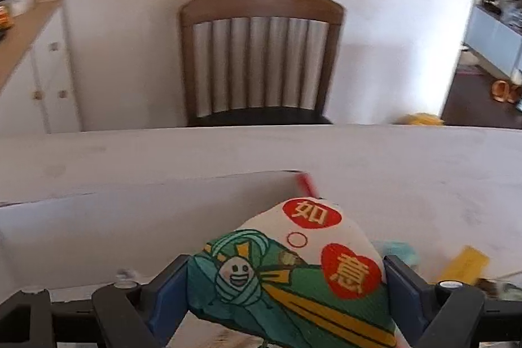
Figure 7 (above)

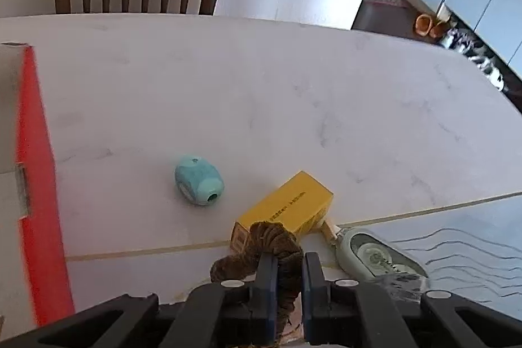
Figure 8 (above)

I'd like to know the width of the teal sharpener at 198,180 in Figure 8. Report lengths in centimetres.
3.8
